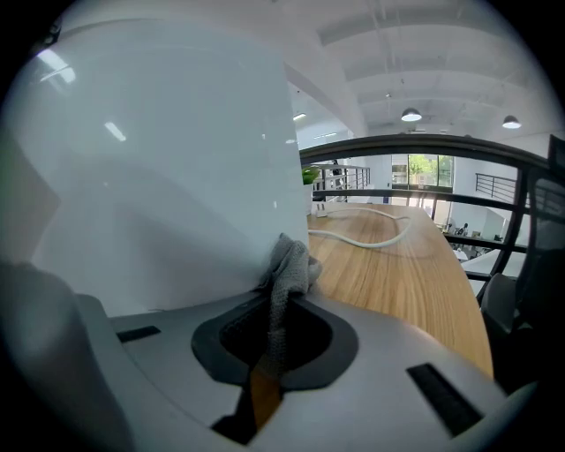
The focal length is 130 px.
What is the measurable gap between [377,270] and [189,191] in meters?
0.216

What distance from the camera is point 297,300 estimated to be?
0.085 meters

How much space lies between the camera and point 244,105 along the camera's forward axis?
0.233 feet

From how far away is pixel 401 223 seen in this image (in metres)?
0.263

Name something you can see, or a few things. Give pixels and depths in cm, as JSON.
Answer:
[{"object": "cloth", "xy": [287, 266], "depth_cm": 10.6}]

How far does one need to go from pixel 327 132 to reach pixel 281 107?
5442mm

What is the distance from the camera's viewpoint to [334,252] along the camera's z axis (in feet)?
0.707

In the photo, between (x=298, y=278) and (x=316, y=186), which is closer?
(x=298, y=278)

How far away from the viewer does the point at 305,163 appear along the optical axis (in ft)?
2.281

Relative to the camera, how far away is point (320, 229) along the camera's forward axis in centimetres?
31.2

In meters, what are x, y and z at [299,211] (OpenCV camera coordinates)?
(0.016, -0.012, 0.121)

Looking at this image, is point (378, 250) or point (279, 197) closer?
point (279, 197)

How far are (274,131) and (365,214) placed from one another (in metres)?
0.374

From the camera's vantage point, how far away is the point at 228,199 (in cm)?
7.6

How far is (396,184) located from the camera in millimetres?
4741

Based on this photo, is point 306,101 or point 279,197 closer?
point 279,197

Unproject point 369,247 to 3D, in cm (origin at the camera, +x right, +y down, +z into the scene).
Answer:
(14.8, 3.9, 20.3)

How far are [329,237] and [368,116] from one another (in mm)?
6097
